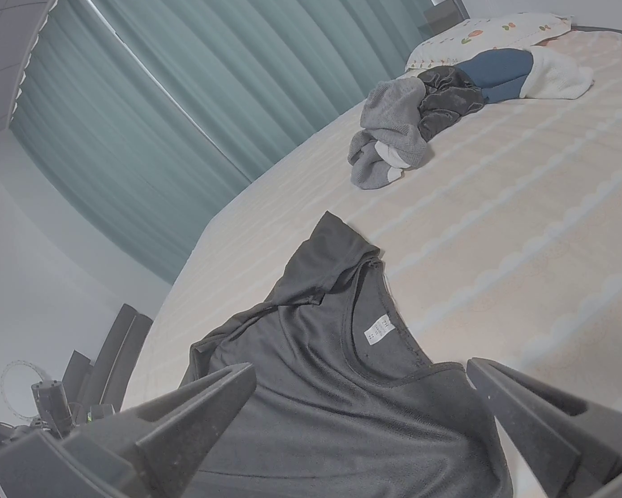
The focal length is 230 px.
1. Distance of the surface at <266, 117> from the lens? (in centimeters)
142.1 centimeters.
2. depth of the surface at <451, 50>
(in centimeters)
52.0 centimeters.
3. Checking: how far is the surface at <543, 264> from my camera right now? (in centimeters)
13.9 centimeters.
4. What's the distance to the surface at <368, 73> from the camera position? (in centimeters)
120.6 centimeters.
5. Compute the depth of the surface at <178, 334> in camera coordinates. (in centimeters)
63.8 centimeters.
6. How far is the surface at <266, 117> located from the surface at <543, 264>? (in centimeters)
163.2 centimeters.
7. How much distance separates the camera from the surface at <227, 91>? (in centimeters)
130.8 centimeters.
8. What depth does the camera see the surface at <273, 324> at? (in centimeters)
34.1 centimeters.
